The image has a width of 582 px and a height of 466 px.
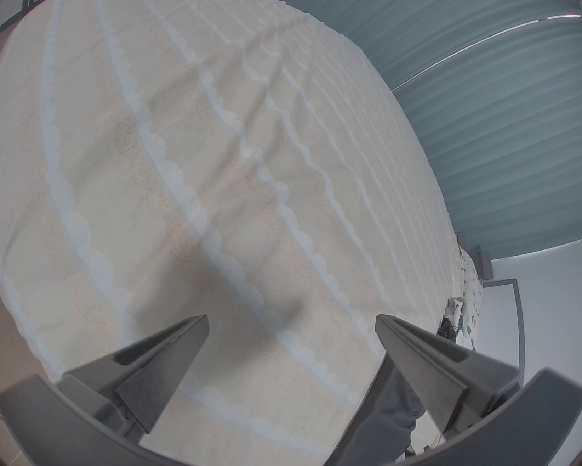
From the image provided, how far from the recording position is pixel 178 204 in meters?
0.118

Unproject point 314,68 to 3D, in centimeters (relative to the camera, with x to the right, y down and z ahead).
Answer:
(4.9, -33.5, 29.3)

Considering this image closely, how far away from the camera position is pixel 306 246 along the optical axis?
18.3cm

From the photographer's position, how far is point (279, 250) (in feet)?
0.533

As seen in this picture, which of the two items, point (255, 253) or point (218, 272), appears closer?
point (218, 272)

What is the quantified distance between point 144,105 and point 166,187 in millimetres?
79

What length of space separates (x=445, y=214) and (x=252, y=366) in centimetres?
122.4

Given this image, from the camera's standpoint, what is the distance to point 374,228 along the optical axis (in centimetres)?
27.5

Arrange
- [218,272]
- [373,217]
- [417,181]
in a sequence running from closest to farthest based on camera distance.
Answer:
[218,272]
[373,217]
[417,181]

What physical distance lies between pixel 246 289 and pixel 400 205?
38.4 cm

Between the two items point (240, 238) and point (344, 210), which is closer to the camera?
point (240, 238)

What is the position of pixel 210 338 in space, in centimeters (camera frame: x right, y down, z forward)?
(-5.6, 7.4, 11.2)

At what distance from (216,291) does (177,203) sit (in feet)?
0.224

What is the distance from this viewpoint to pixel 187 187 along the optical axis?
0.404ft

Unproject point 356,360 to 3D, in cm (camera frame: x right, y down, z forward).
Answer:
(8.3, 16.3, 19.9)

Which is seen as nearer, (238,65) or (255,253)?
(255,253)

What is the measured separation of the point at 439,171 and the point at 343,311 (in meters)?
1.581

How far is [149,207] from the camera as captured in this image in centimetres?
10.5

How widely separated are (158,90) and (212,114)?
2.24 inches

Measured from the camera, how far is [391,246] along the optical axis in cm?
30.5

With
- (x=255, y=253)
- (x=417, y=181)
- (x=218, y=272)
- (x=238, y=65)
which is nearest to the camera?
(x=218, y=272)

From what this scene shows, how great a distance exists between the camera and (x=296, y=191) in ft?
0.616

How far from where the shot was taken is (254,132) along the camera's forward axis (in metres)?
0.169
